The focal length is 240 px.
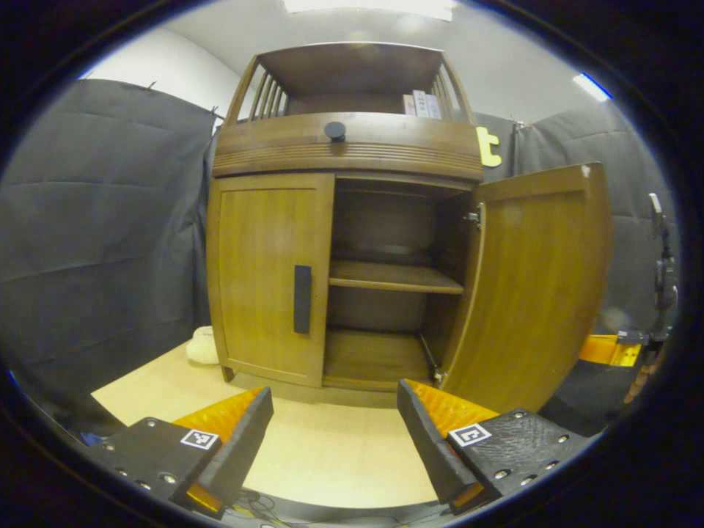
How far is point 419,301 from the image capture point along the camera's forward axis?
716 millimetres

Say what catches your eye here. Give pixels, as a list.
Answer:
- light wood tabletop (326,455)
- inner shelf (392,276)
- shoe cabinet (345,147)

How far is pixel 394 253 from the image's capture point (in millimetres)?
687

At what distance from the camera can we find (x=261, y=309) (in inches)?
16.09

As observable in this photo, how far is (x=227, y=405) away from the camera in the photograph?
87 mm

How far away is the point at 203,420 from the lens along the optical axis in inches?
2.69

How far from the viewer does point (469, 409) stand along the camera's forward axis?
84mm

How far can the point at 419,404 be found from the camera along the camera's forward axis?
0.327ft

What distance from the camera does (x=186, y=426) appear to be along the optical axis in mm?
59
